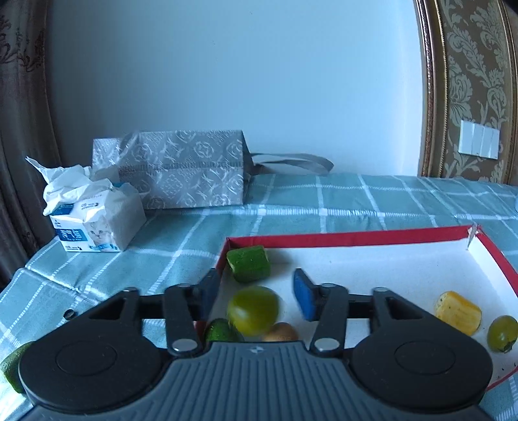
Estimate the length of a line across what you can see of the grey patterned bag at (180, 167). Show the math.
True size ≈ 12.2 cm
Opposite edges: (180, 130), (182, 207)
Size in pixels = √((182 - 180)² + (207 - 130)²) = 77 px
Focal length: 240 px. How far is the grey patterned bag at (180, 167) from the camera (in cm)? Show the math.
Depth = focal length × true size / size in pixels = 240 × 12.2 / 77 = 38.0 cm
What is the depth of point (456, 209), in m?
0.323
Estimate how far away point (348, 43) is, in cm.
47.1
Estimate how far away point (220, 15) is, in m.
0.480
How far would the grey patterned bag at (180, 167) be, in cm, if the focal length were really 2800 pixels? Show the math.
Depth = focal length × true size / size in pixels = 2800 × 12.2 / 77 = 443.6 cm
